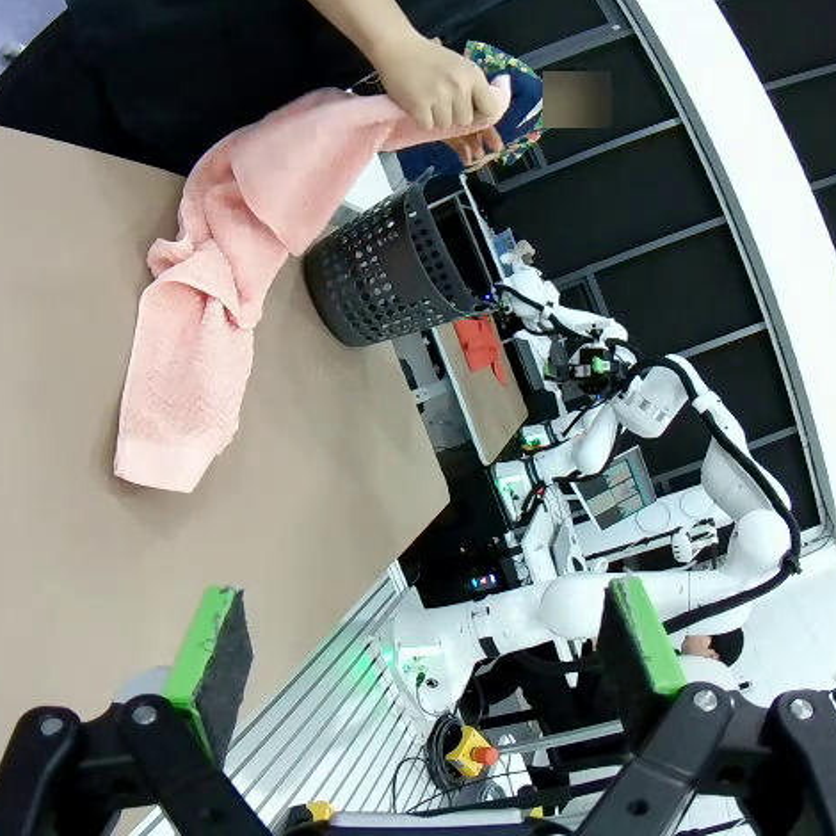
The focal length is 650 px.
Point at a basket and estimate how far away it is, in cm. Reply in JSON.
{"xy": [385, 280], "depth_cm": 96.1}
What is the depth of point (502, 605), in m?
1.107
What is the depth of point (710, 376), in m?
4.683
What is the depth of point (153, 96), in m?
0.674
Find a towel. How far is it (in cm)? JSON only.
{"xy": [271, 185], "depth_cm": 68.5}
